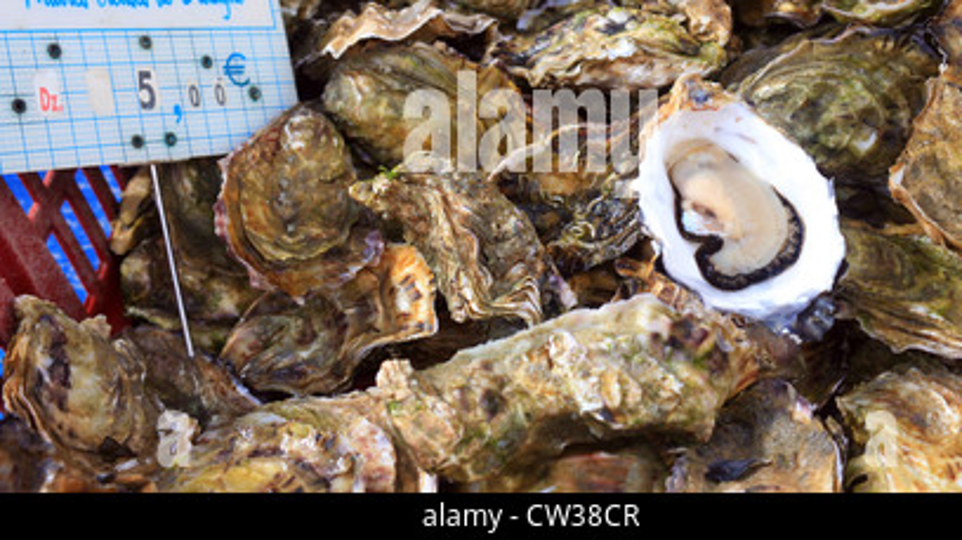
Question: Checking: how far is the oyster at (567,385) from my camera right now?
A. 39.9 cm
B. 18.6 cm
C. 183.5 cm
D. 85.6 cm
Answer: A

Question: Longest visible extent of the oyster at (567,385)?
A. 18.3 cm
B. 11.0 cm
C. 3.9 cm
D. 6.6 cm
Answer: B

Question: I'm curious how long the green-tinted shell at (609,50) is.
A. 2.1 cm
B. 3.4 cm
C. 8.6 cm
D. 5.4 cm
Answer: C

